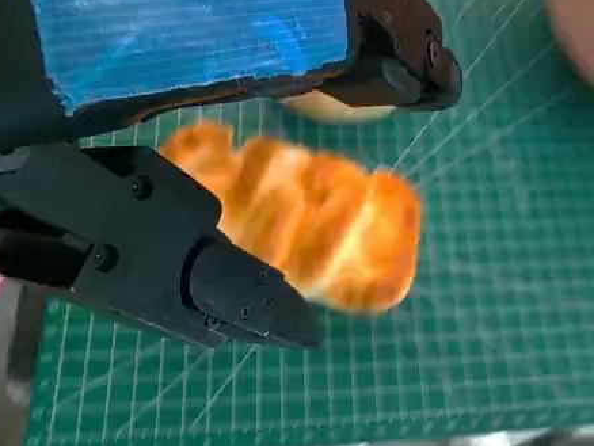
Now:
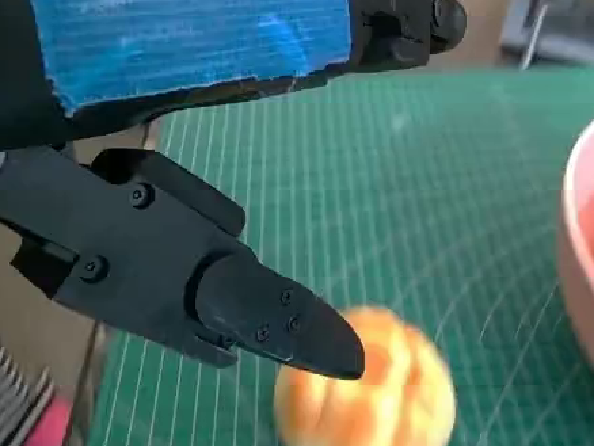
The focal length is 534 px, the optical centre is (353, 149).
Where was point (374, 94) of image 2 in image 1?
out of view
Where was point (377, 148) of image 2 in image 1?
out of view
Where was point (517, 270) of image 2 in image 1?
out of view
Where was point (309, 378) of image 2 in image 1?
hidden
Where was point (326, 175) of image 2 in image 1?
out of view
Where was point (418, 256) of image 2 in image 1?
out of view
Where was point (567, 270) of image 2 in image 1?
out of view
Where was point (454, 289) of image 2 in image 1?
out of view
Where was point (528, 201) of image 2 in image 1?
out of view
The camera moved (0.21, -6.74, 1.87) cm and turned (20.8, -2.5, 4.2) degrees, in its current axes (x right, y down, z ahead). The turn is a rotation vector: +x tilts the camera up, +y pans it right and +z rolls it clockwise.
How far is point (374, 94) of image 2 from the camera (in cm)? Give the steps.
In image 1: out of view, so can't triangulate
Estimated depth ≈ 42.2 cm
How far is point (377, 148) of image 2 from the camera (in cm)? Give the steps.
In image 1: out of view, so can't triangulate
Estimated depth ≈ 38.0 cm
